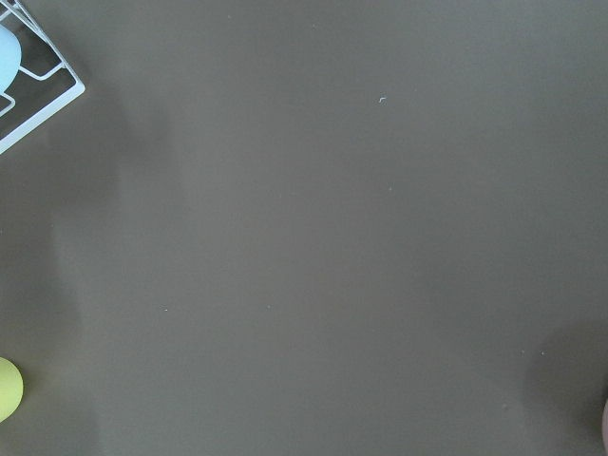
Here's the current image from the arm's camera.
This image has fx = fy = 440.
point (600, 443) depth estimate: 14.5 inches
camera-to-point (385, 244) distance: 15.3 inches
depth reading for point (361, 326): 15.0 inches
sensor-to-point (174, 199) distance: 15.6 inches
